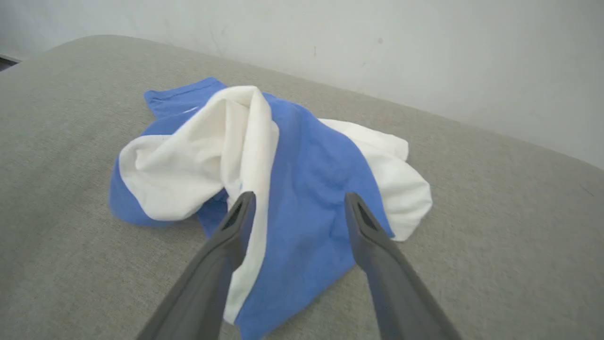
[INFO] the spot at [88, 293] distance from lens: 6.5 in
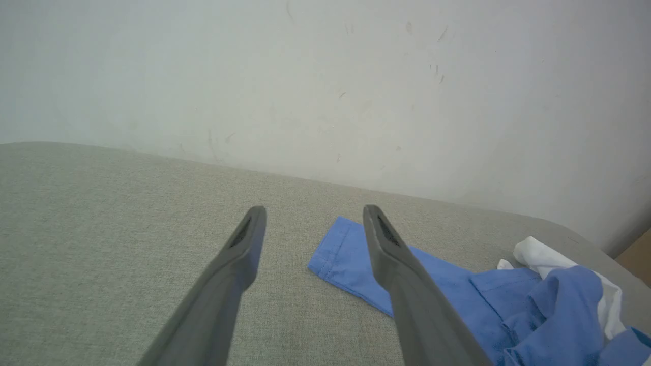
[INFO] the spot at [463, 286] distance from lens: 10.1 in
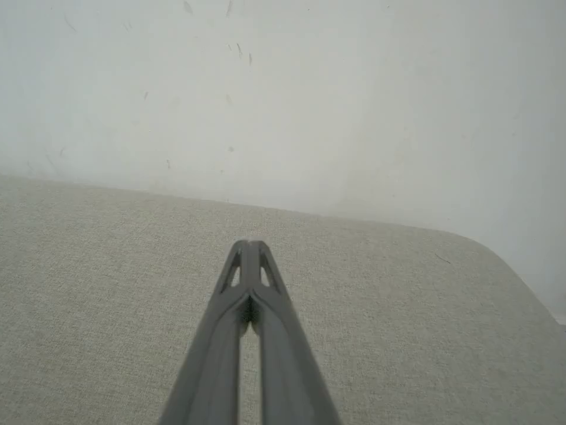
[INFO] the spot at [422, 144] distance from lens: 20.7 in
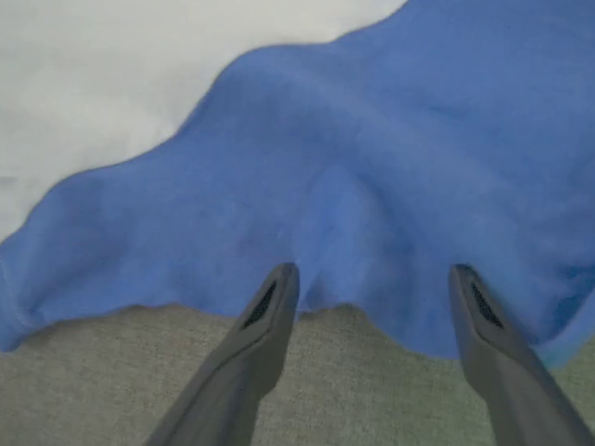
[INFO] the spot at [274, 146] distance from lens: 4.9 in
